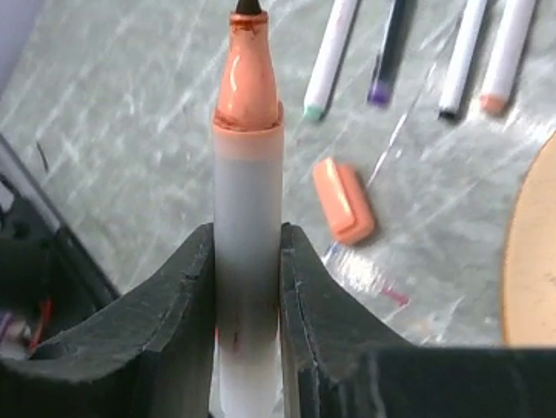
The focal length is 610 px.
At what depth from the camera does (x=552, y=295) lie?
0.24 metres

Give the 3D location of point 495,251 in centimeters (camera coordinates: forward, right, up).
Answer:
(27.9, 10.0, -1.9)

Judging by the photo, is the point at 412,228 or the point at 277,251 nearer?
the point at 277,251

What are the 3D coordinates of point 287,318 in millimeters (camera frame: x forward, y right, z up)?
(92, 1, -16)

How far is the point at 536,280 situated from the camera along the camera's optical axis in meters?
0.25

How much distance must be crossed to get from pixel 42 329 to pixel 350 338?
473mm

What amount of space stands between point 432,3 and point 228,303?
9.99 inches

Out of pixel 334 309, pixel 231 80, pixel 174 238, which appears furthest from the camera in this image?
pixel 174 238

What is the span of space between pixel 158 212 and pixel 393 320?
21.0 centimetres

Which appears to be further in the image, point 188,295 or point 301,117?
point 301,117

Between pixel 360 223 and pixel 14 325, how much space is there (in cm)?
36.8

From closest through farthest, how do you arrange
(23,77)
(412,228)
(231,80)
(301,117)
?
1. (231,80)
2. (412,228)
3. (301,117)
4. (23,77)

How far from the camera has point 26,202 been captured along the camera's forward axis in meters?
0.57

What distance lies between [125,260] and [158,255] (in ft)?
0.14

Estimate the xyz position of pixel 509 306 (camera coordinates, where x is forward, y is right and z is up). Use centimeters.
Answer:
(24.5, 9.2, -3.9)

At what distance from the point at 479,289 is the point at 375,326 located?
0.21m

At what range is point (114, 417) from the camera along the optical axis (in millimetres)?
53

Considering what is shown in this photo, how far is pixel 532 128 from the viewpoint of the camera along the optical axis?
10.92 inches

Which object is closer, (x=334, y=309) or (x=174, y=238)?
(x=334, y=309)

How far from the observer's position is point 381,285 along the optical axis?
0.32m

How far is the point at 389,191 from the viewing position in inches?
12.68

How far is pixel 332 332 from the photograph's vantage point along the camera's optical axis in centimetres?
8.3

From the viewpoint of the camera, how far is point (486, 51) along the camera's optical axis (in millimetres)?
299
